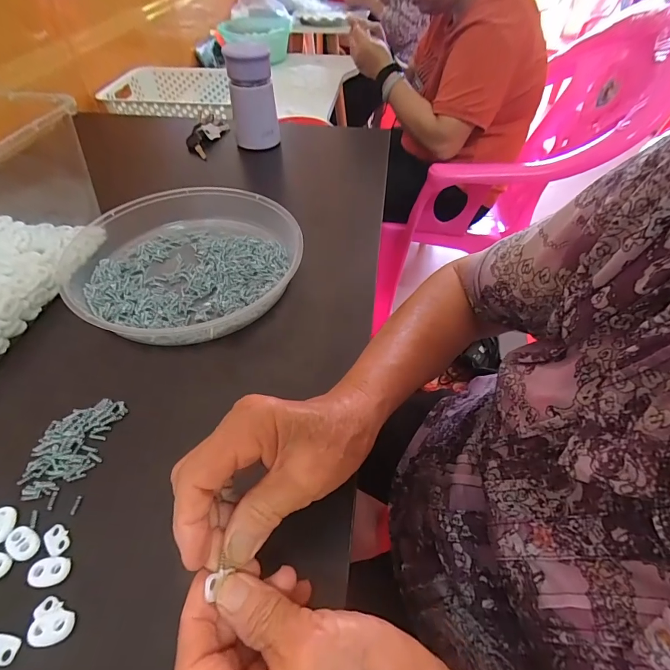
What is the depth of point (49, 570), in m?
0.231
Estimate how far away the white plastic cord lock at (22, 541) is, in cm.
24.1
